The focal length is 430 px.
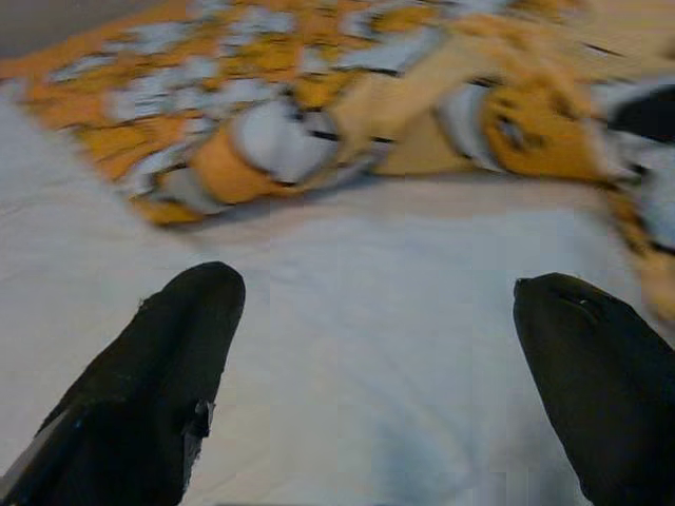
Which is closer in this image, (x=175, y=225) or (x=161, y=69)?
(x=175, y=225)

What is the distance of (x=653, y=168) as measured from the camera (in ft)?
1.075

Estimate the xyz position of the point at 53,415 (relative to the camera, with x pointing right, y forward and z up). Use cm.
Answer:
(-4.0, 5.7, -2.2)

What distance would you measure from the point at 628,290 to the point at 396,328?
173 millimetres

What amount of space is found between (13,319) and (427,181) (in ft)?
1.368

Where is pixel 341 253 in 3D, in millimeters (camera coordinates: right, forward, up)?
(-5, 383, 1)

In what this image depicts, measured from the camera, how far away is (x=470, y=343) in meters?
0.309

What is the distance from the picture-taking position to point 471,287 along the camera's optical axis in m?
0.336

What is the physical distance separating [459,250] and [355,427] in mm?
167

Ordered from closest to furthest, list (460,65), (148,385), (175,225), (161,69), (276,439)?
(148,385), (276,439), (460,65), (175,225), (161,69)

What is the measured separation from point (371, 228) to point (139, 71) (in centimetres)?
66.7

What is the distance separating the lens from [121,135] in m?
0.621

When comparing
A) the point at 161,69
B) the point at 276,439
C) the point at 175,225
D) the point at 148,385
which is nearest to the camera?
the point at 148,385

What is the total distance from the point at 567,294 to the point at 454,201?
32.6 centimetres

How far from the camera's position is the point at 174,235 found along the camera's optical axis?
1.456 feet

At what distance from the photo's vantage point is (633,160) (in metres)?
0.334

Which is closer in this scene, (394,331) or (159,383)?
(159,383)

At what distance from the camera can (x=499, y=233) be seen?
1.200 ft

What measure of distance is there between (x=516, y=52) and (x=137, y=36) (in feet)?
2.809

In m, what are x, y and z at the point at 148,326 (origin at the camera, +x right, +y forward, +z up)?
(-0.033, 0.071, -0.012)

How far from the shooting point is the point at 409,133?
374 mm

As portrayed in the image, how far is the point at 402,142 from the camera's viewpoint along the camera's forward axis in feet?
1.254

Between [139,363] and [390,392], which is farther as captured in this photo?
[390,392]
